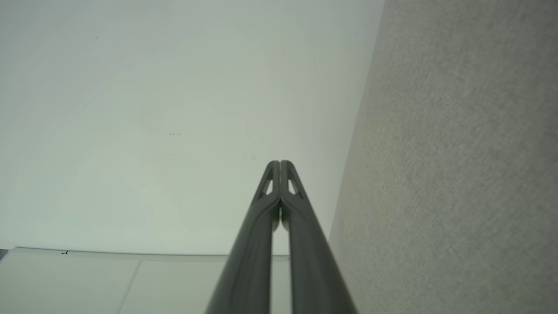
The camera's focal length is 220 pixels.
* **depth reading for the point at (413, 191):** 8 inches
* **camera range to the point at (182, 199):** 29 inches
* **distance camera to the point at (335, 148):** 26 inches
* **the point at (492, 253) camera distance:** 5 inches
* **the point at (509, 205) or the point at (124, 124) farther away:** the point at (124, 124)
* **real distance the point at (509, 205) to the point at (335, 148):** 21 inches
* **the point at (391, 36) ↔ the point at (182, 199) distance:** 29 inches
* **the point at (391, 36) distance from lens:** 10 inches
